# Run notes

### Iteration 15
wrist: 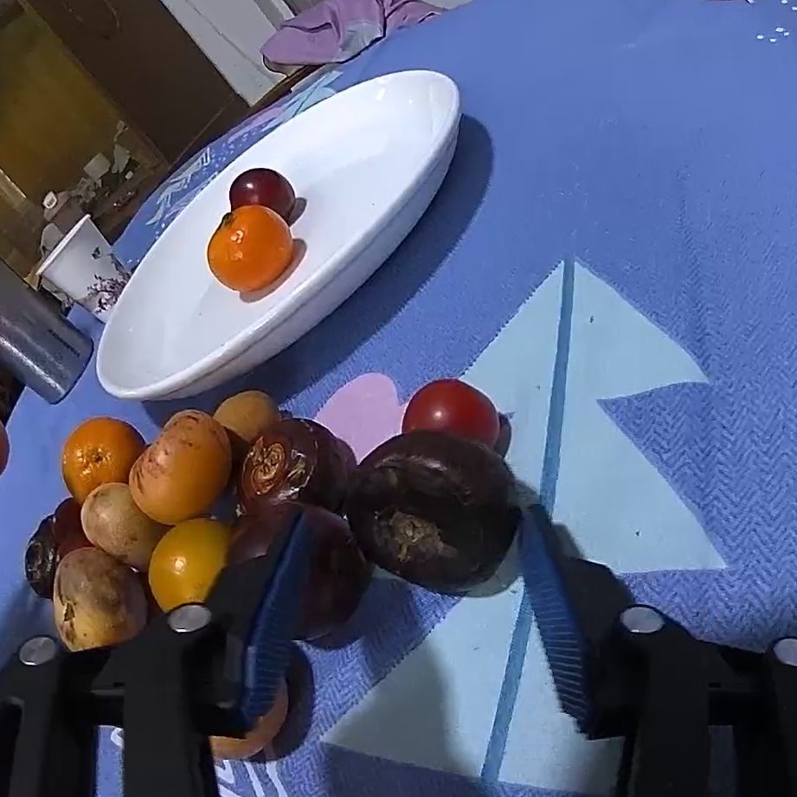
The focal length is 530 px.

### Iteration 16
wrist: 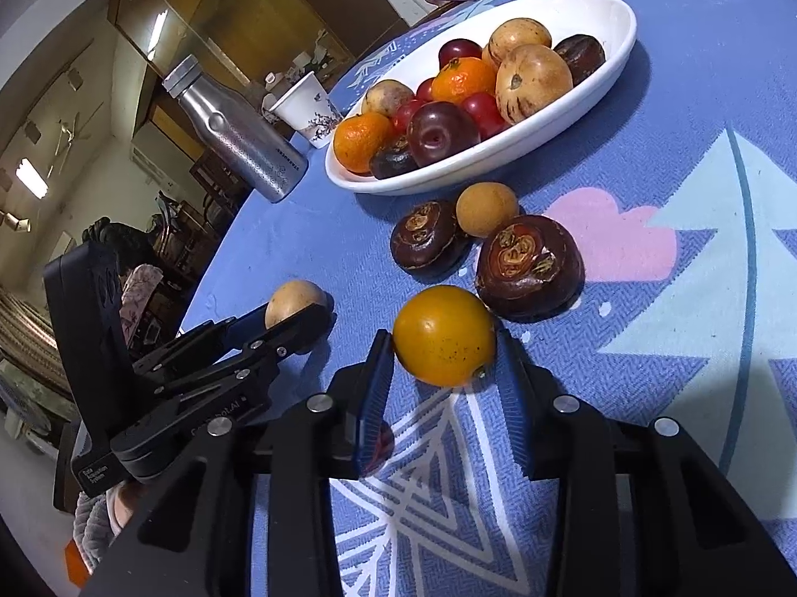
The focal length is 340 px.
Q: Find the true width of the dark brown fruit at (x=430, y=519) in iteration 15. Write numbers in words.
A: four centimetres
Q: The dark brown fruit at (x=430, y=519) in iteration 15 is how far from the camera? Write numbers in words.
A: twelve centimetres
